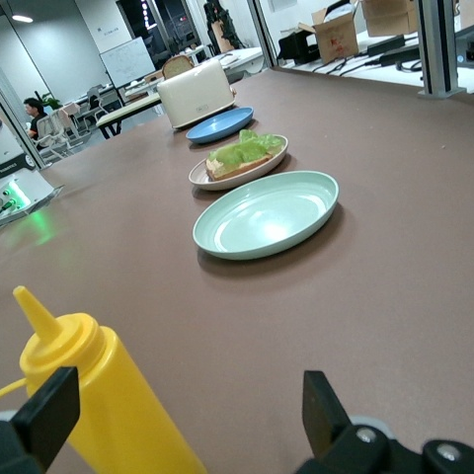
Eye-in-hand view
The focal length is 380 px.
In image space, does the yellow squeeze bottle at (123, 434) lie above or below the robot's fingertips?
The yellow squeeze bottle at (123, 434) appears below the robot's fingertips in the photo.
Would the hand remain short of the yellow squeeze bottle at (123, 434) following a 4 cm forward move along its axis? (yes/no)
No
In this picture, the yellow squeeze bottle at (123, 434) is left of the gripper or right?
The answer is left.
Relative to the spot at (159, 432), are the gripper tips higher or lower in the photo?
The gripper tips are higher in the photo.
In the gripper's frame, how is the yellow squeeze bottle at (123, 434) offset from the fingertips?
Move the gripper 3.5 cm to the left, 3.7 cm down and 1.6 cm forward.
